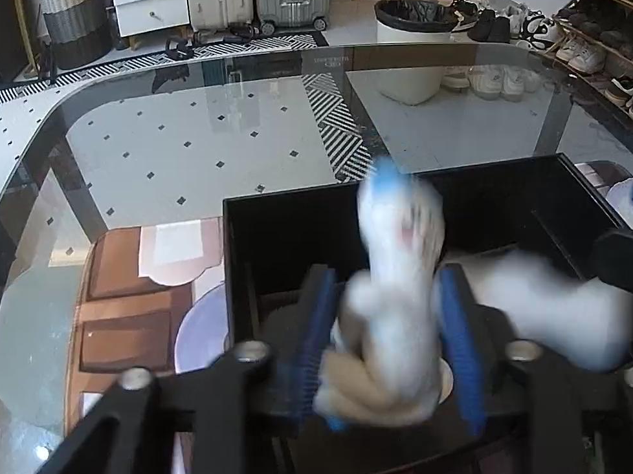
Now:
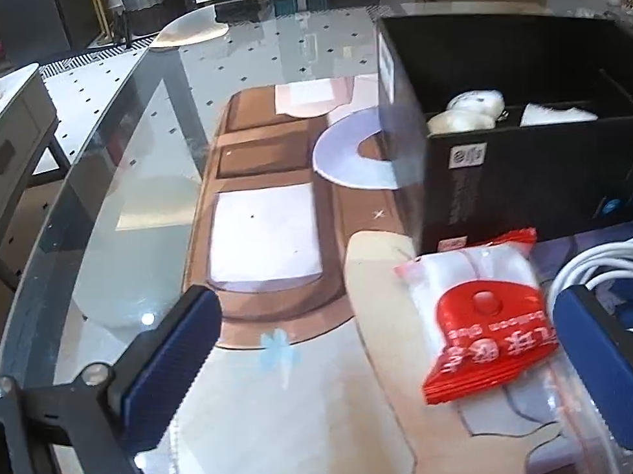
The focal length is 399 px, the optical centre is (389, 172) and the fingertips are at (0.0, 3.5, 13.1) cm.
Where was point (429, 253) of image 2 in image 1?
out of view
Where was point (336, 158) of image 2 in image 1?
[201, 356]
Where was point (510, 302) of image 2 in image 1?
out of view
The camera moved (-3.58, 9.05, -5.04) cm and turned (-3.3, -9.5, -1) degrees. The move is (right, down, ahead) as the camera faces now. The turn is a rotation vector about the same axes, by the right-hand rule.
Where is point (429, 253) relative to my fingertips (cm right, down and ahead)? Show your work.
Match in image 1: out of view, so can't triangulate
Depth by eye ≈ 17.7 cm
Right of the camera = (x - centre x) · depth / focal length = (429 - 389) · 17.7 / 399 = 1.8 cm
Down from the camera = (y - centre y) · depth / focal length = (253 - 172) · 17.7 / 399 = 3.6 cm
Offset = (right, down, depth) - fingertips = (1.8, 3.6, 17.7) - (0.0, 3.5, 13.1) = (1.8, 0.1, 4.6) cm
Between the fingers? no
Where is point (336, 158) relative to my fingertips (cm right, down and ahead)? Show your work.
Match in image 1: (201, 356)
Lens distortion: too large to triangulate
Depth by eye ≈ 23.8 cm
Right of the camera = (x - centre x) · depth / focal length = (336 - 389) · 23.8 / 399 = -3.2 cm
Down from the camera = (y - centre y) · depth / focal length = (158 - 172) · 23.8 / 399 = -0.8 cm
Offset = (right, down, depth) - fingertips = (-3.2, -0.8, 23.8) - (0.0, 3.5, 13.1) = (-3.2, -4.3, 10.7) cm
Between the fingers? no
